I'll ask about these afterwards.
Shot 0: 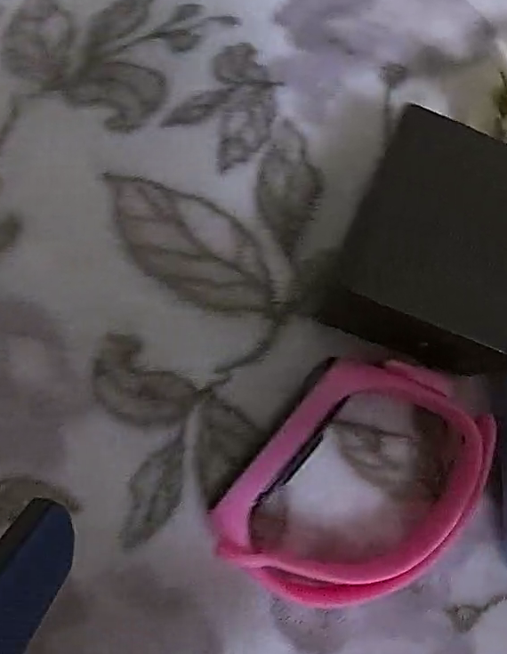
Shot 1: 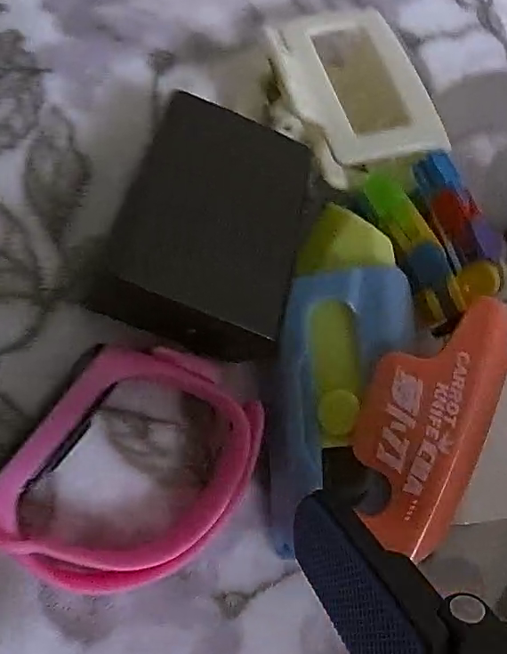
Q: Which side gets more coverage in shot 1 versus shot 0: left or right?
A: Right.
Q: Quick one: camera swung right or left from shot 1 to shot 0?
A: Left.
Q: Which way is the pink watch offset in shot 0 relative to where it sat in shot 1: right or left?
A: Right.
